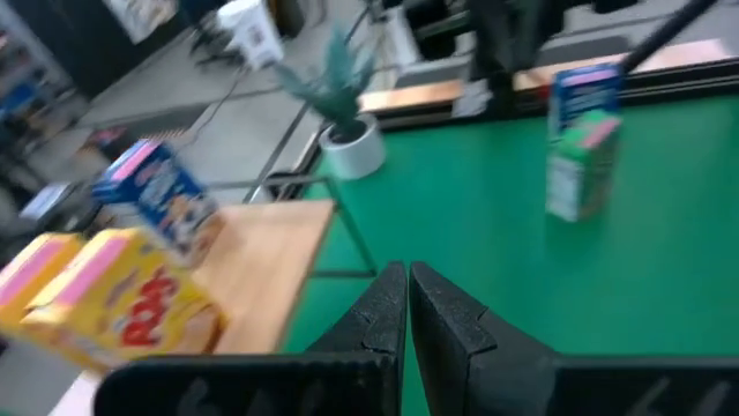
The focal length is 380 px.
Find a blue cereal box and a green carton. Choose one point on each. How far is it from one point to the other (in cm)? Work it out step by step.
Blue cereal box: at (144, 184), depth ≈ 35.1 cm
Green carton: at (581, 161), depth ≈ 40.1 cm
Gap across the image ≈ 44.1 cm
Depth gap = 40.1 - 35.1 = 5.0 cm
Straight-line distance = √(gap across the image² + depth gap²) = √(44.1² + 5.0²) = 44.4 cm
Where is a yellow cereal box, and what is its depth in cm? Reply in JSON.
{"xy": [124, 310], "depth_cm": 25.3}
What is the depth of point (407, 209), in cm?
58.8
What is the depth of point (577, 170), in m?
0.41
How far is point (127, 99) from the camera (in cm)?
448.5
